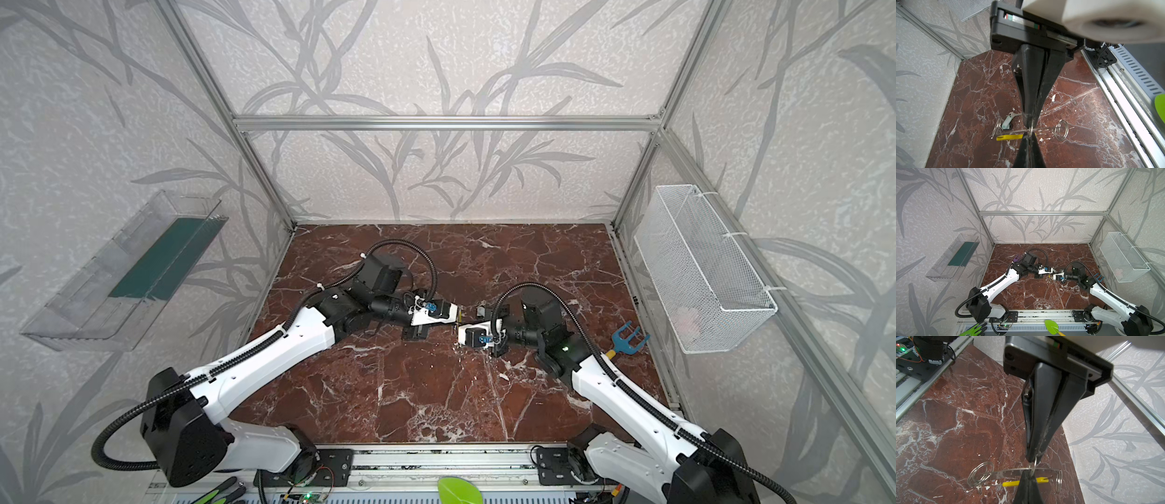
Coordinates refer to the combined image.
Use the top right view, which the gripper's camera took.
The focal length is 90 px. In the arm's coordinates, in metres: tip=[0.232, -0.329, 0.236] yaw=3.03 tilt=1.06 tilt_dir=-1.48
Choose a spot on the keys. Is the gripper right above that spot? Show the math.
Keys: pixel (1007, 121)
Going straight down, the gripper lands at: (1055, 143)
Offset right in the picture: about -0.161 m
Offset up in the picture: about 0.068 m
Picture right, in the arm's axes = (cos(yaw), sin(yaw)) = (cos(3.03), sin(3.03)) = (-0.994, 0.111)
Picture up, in the arm's axes = (-sin(yaw), cos(yaw)) = (-0.111, -0.994)
Move = offset right * picture right + offset up * picture up = -0.161 * (-0.994, 0.111) + 0.068 * (-0.111, -0.994) = (0.152, -0.085) m
Goal = tip + move = (0.232, -0.329) + (0.152, -0.085) = (0.384, -0.414) m
Distance to move = sqrt(0.152^2 + (-0.085)^2) = 0.174 m
Lined up (within 0.02 m)? 0.174 >= 0.02, so no
